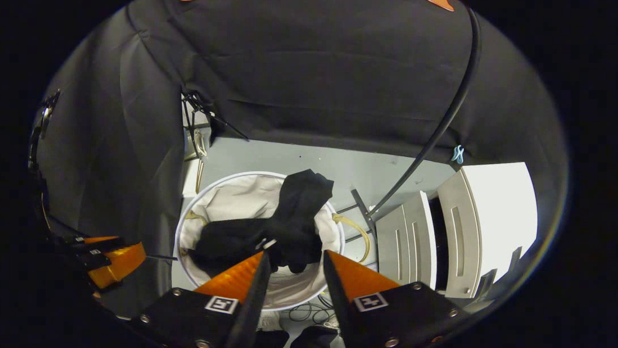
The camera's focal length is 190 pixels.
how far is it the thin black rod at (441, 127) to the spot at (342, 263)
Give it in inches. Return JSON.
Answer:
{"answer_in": 14.9}
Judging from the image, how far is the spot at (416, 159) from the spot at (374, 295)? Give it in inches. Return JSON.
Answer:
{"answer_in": 18.0}
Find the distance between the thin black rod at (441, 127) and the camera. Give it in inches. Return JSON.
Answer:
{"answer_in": 12.0}
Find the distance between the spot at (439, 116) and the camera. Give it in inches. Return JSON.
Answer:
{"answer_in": 27.6}
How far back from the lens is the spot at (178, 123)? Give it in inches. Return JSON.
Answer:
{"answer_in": 29.3}
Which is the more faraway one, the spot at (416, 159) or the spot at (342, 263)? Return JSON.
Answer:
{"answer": "spot at (416, 159)"}
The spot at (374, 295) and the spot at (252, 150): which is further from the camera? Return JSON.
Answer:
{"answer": "spot at (252, 150)"}
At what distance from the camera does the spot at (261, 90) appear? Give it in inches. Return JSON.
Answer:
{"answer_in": 28.2}
